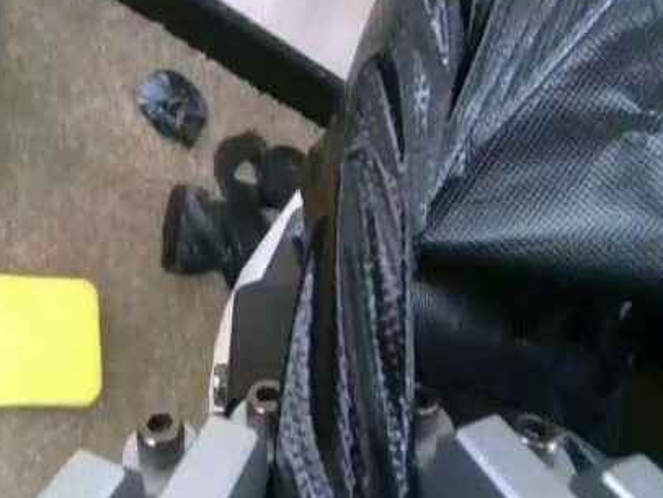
Roughly how much farther back than the spot at (142, 350) is the spot at (204, 71) in centimeters? Answer: Approx. 10.7 cm.
Roughly how much farther back than the spot at (95, 338) is the spot at (227, 113) in centimeters? Answer: Approx. 14.6 cm.
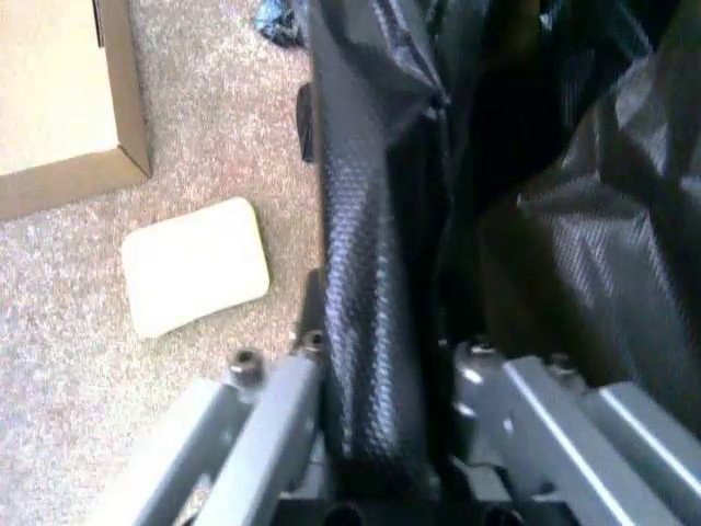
Roughly how much farther back than the spot at (163, 462) is the spot at (60, 216) in centimeters? Answer: Approx. 24.8 cm.
Roughly how much farther back than the spot at (563, 450) is the spot at (32, 41) in centimeters? Answer: Approx. 21.3 cm.
